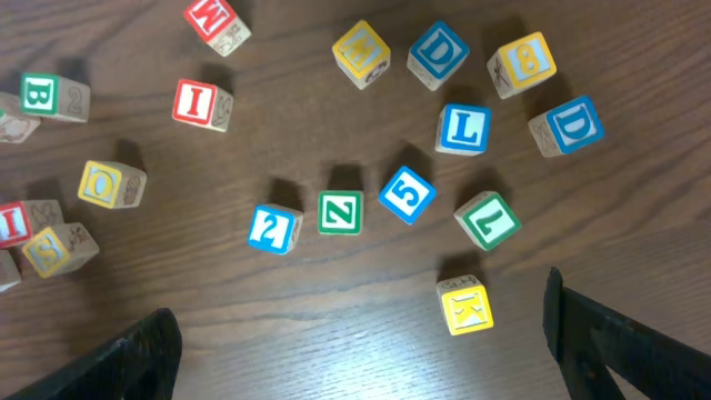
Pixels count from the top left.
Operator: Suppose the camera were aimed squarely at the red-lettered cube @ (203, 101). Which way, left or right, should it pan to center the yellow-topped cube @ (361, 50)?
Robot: right
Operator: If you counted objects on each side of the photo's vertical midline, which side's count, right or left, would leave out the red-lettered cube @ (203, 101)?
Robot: right
